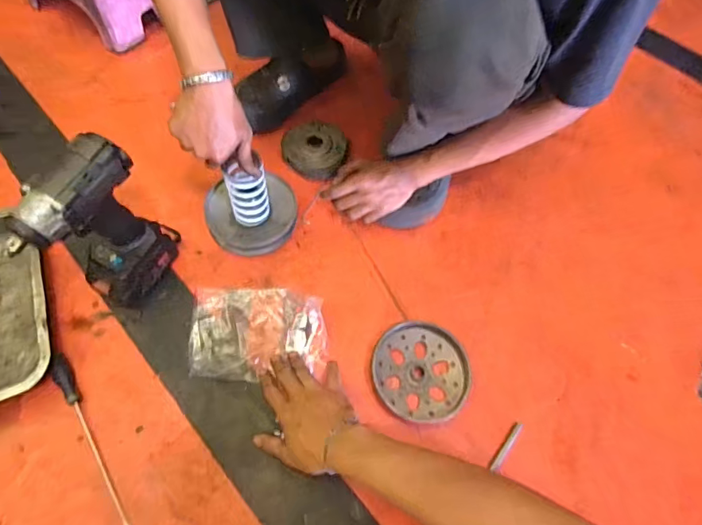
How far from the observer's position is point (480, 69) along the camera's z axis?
0.386 m

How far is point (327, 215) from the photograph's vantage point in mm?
754

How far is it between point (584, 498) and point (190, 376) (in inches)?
20.94

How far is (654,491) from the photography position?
61.5 cm

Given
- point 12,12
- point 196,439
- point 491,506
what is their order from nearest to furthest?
point 491,506, point 196,439, point 12,12

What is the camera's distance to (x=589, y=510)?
1.967 feet

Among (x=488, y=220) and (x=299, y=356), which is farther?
(x=488, y=220)

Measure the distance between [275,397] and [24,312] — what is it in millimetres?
391

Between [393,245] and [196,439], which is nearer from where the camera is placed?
[196,439]

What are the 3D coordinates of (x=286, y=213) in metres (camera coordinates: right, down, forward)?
(-0.107, -0.084, 0.737)

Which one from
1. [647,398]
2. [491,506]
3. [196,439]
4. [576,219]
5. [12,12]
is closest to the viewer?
[491,506]

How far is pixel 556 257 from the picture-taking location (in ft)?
2.503

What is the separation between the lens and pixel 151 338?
25.63 inches

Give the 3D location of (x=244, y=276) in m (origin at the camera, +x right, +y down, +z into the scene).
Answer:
(-0.166, 0.018, 0.707)

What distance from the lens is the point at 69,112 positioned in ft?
2.642

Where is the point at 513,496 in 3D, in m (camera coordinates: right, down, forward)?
(0.132, 0.189, 0.392)

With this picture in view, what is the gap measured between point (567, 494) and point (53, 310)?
0.744 m

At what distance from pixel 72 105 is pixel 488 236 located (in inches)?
31.35

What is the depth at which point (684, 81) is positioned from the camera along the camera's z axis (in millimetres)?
1011

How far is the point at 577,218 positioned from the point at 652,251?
129 mm

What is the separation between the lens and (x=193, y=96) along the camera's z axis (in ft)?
1.699

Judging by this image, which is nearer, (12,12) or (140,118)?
(140,118)

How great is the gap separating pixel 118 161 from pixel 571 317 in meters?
0.674
